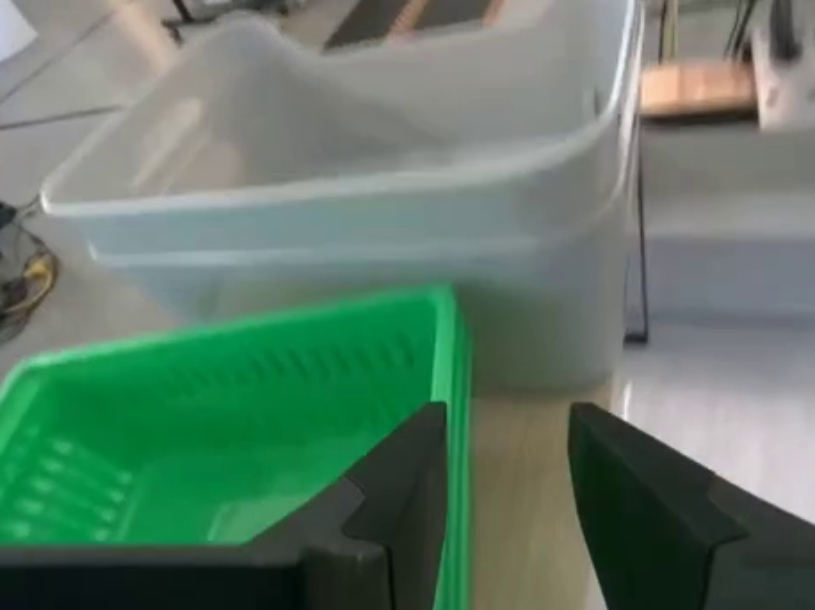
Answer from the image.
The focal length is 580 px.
Robot, how far forward along the gripper's axis is the green basket at (221, 427) from your fingertips, in centimeters? Digits only.
9.5

Vertical offset of the green basket at (221, 427) w.r.t. gripper axis, end-effector frame. Report lengths in centimeters.
5.6 down

Does the end effector need a leftward or rightward shift to align with the green basket at (221, 427)?
left

